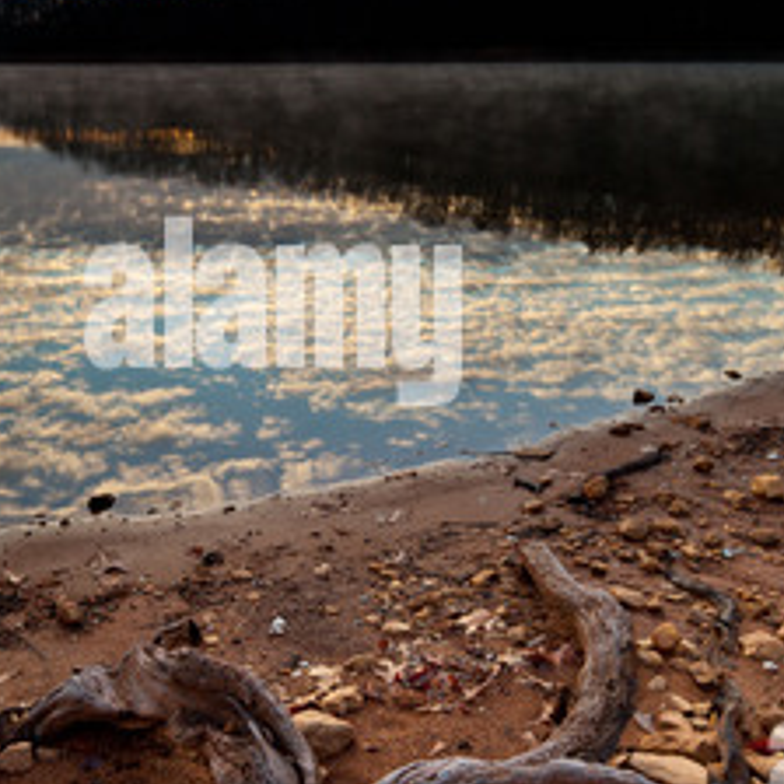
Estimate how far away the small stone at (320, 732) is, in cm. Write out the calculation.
Edges: (306, 709), (338, 758)
True span ≈ 24.2 cm
Span in the image = √((338 - 306)² + (758 - 709)²) = 59 px
Focal length ≈ 850 px
Depth = focal length · true span / span in the image = 850 · 24.2 / 59 = 348.6 cm
